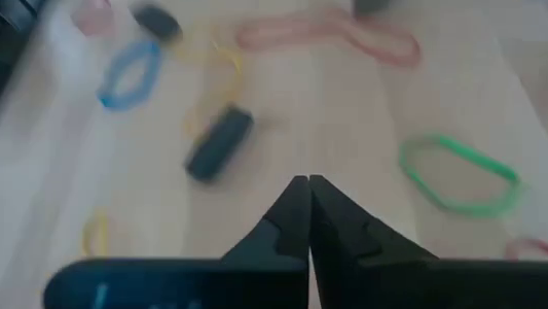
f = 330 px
| point [83, 146] observed depth | 254 mm |
| viewer distance to point [547, 179] | 197 mm |
| point [387, 10] depth estimate | 285 mm |
| which nearer point [13, 93] or point [455, 107] | point [455, 107] |
| range to point [193, 54] | 289 mm |
